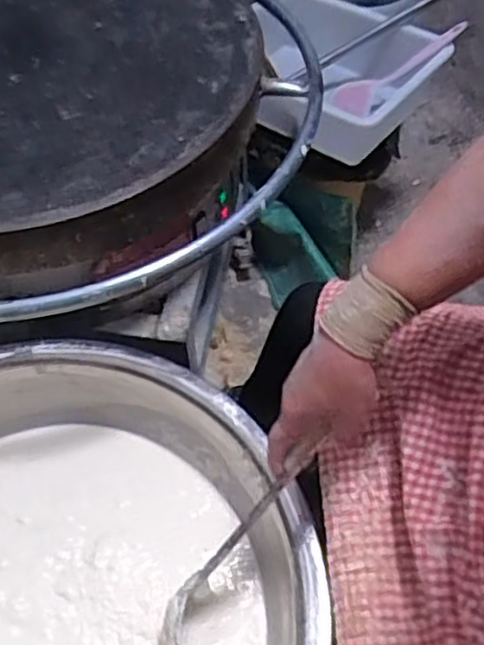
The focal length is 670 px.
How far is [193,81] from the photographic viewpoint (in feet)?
2.490

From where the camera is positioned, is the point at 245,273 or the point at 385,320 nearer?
the point at 385,320

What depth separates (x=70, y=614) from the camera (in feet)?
2.269

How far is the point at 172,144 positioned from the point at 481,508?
0.446 m

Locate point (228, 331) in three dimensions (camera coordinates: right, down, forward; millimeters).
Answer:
(-26, 18, 1264)

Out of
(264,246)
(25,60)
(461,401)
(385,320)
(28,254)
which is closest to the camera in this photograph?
(385,320)

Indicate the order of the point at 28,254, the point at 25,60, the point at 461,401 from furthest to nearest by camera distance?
the point at 25,60
the point at 28,254
the point at 461,401

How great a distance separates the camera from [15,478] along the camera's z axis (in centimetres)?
78.3

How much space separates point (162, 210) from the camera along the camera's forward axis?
2.296 ft

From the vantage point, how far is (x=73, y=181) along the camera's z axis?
2.190ft

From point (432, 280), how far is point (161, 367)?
14.06 inches

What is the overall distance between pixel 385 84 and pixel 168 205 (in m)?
0.601

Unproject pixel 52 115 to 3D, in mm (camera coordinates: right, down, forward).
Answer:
(-210, -230, 727)

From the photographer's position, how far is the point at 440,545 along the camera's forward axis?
0.548 m

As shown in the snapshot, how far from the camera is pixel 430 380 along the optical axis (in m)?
0.592

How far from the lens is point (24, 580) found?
711 millimetres

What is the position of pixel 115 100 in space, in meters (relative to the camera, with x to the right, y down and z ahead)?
(-0.142, -0.248, 0.738)

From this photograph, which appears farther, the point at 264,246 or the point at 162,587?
the point at 264,246

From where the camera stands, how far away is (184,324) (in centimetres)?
84.0

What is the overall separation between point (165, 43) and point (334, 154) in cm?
40.2

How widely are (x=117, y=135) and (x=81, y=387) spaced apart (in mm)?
292

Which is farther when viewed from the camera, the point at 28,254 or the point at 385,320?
the point at 28,254

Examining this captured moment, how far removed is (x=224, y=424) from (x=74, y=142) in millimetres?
340
